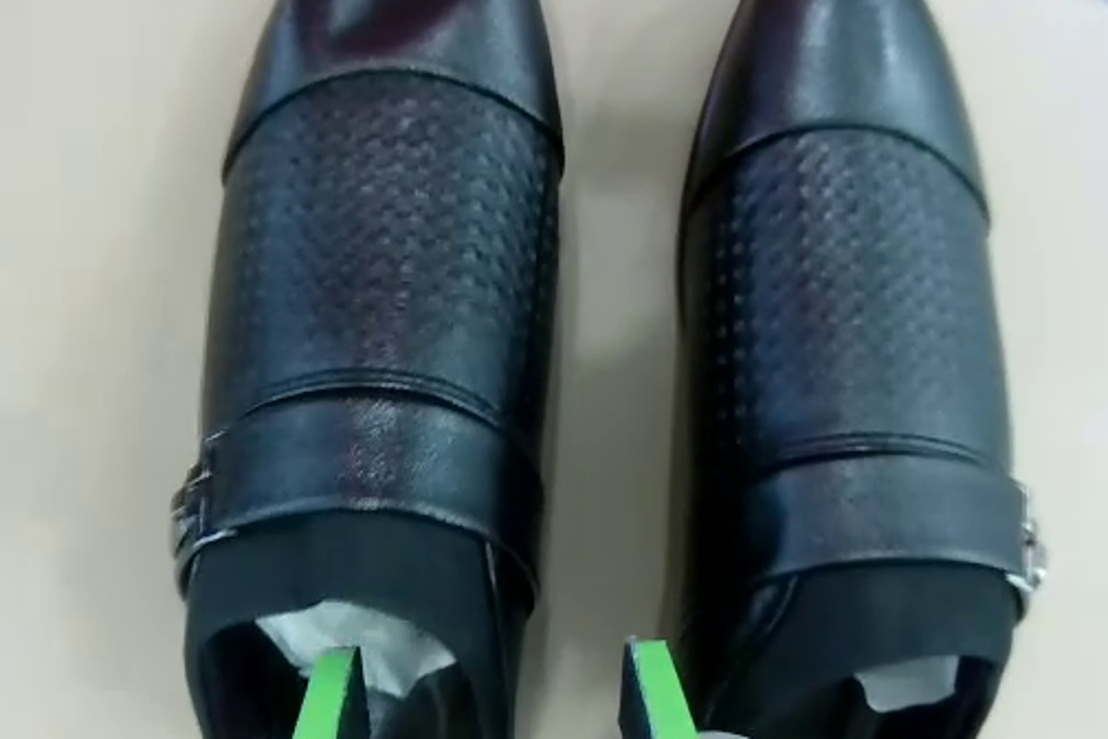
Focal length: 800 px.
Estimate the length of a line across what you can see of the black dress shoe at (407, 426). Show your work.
Real size ≈ 6.9 cm
Endpoints: (202, 414), (540, 434)
Apparent size = √((540 − 202)² + (434 − 414)²) = 339 px
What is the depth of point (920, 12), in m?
0.155
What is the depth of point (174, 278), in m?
0.214
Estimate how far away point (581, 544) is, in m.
0.226
